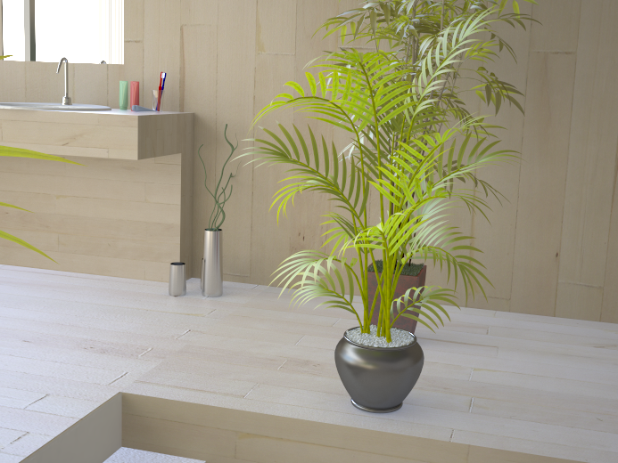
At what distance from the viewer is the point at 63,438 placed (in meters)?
2.08

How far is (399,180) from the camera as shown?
6.93ft

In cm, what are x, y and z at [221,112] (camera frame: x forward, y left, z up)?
(357, 40, 54)

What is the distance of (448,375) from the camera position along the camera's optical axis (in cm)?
258

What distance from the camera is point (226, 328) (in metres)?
2.98

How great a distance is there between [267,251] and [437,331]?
94cm

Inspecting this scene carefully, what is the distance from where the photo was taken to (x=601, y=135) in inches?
123

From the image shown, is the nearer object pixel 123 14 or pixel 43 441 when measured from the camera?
pixel 43 441

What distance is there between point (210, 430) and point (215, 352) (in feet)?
1.52

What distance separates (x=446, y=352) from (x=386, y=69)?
47.9 inches

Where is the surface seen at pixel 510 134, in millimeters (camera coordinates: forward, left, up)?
(3225, -831, 403)

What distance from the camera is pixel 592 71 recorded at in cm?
310

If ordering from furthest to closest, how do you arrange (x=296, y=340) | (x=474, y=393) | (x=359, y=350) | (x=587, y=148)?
(x=587, y=148)
(x=296, y=340)
(x=474, y=393)
(x=359, y=350)

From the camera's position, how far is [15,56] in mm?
3821

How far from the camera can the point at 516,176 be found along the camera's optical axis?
10.7ft

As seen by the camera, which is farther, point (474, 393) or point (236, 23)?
point (236, 23)

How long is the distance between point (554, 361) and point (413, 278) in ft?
1.85

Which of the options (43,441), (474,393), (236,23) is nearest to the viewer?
(43,441)

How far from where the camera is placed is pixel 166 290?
11.5ft

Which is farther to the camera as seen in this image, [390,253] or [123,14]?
[123,14]

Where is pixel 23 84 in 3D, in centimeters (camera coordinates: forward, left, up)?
(383, 138, 72)

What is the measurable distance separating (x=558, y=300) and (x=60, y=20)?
260cm

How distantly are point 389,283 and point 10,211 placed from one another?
2.34 meters
